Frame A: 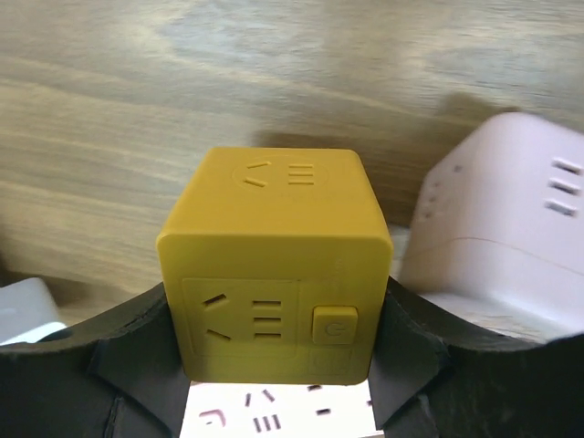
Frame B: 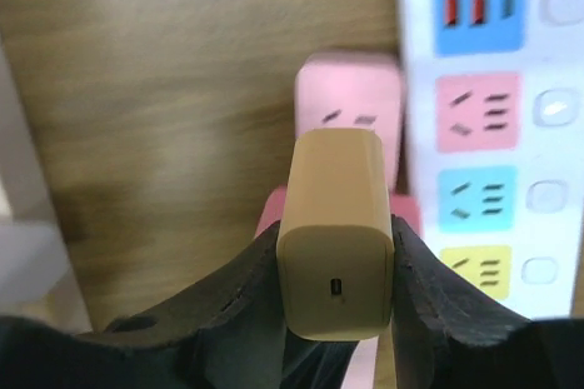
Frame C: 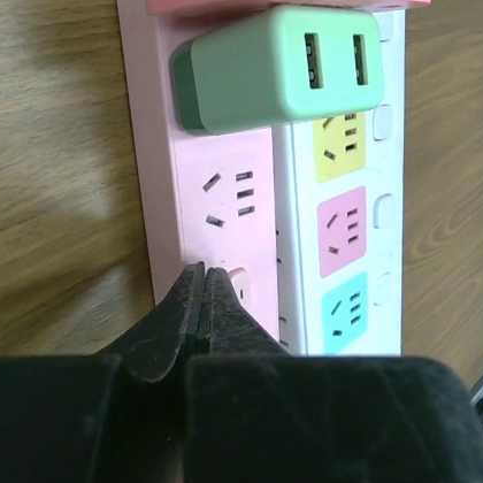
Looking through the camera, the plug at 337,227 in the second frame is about 10.9 cm away.
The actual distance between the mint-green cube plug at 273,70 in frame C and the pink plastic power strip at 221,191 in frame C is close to 5.8 cm.
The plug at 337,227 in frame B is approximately 2.5 cm in width.
